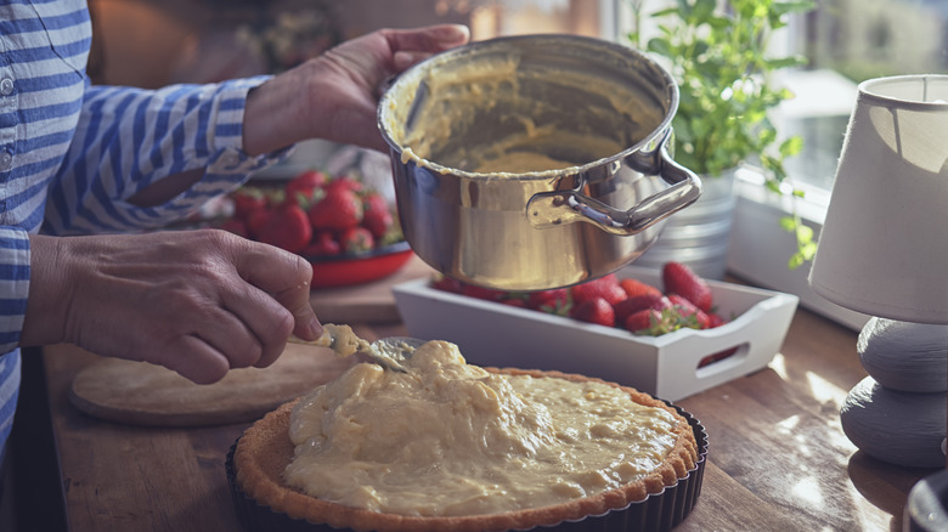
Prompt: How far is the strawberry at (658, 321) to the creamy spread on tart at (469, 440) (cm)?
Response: 19.1 centimetres

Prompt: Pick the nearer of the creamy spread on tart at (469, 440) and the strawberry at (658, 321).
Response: the creamy spread on tart

